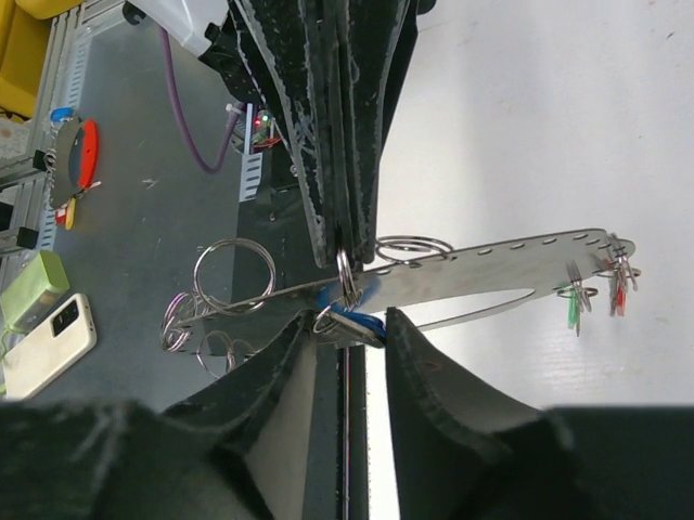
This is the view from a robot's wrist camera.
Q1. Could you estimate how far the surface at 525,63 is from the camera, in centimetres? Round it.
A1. 42cm

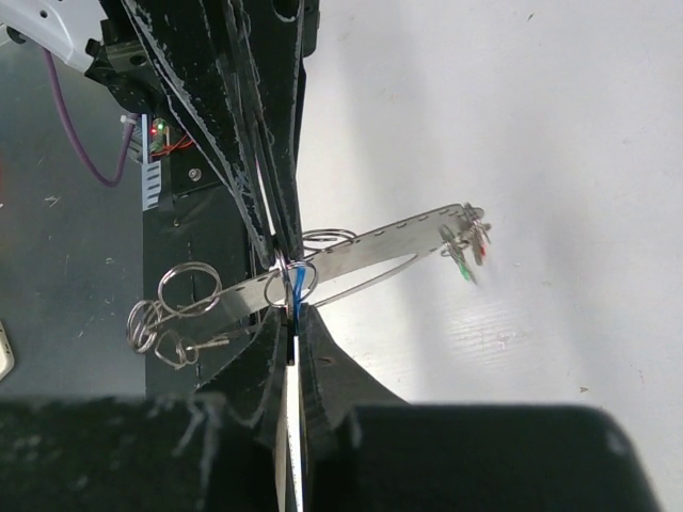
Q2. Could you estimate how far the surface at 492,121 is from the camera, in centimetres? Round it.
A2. 40cm

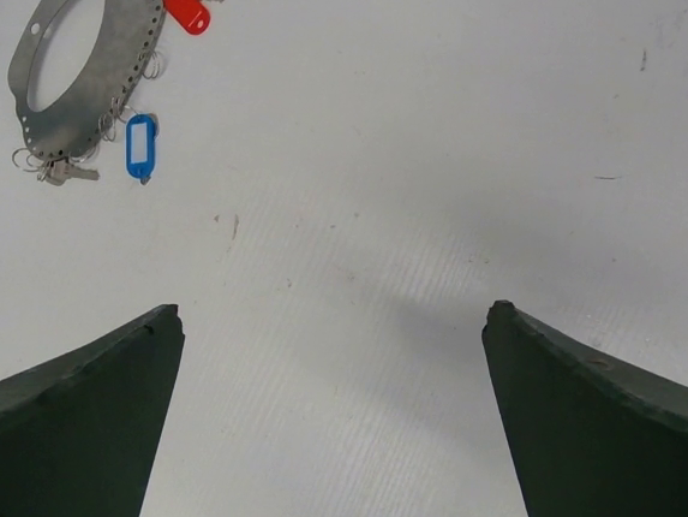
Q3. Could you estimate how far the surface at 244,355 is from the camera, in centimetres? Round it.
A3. 35cm

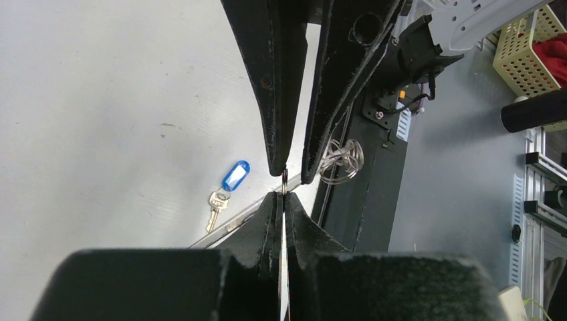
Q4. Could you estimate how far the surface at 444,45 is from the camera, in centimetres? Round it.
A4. 41cm

